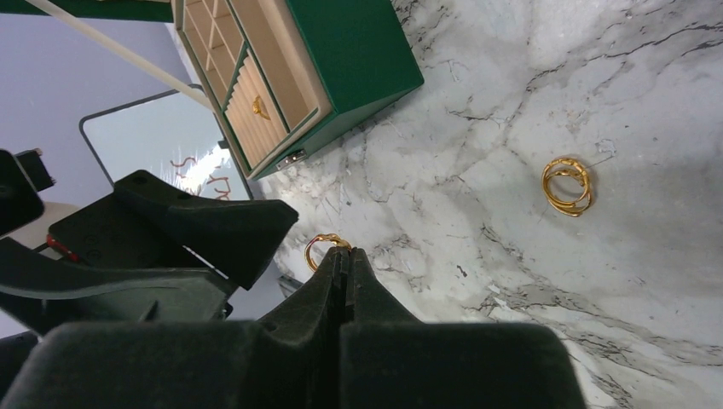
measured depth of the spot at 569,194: 6.4 inches
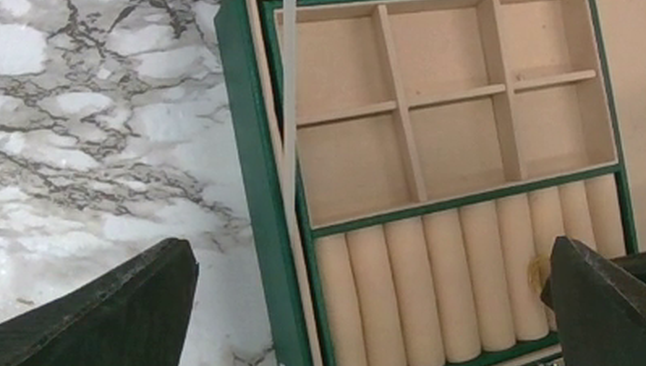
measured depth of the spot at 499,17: 11.3 inches
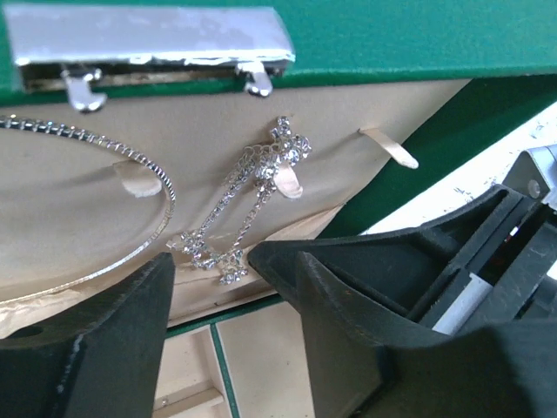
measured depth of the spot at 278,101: 3.7 inches
